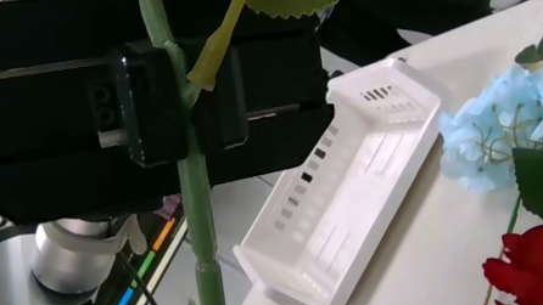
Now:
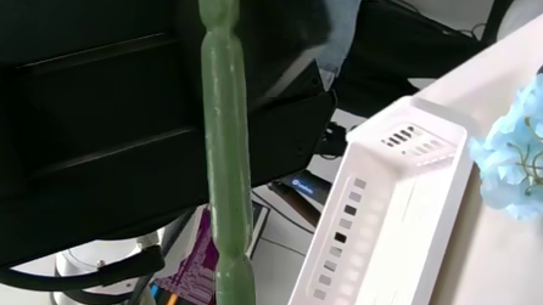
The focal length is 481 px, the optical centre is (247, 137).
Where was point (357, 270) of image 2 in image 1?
[317, 208]
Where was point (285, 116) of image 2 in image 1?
[295, 120]
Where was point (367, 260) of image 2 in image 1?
[327, 201]
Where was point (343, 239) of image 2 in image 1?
[309, 179]
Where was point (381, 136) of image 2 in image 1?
[360, 89]
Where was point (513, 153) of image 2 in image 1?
[475, 133]
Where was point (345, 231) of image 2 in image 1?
[311, 172]
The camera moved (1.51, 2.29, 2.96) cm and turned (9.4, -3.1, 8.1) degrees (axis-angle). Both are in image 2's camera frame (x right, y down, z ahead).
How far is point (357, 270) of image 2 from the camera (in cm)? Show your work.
In image 1: (317, 208)
Lens distortion: small
Corrected for the turn = (317, 208) rotated by (-9.4, 3.1, -8.1) degrees = (362, 279)
Parallax in y = 279 - 270 = 9 px, too small to triangulate
Estimated depth: about 79.6 cm
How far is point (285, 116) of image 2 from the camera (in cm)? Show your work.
In image 1: (295, 120)
Lens distortion: small
Corrected for the turn = (295, 120) rotated by (-9.4, 3.1, -8.1) degrees = (325, 191)
Parallax in y = 191 - 116 = 75 px
Pixels from centre = 191 - 137 = 54 px
Depth = (focal length * move down - pixels from centre * move ahead) / parallax = (481 * 2.29 - 54 * 2.96) / 75 = (1101.49 - 159.84) / 75 = 941.65 / 75 = 12.6 cm
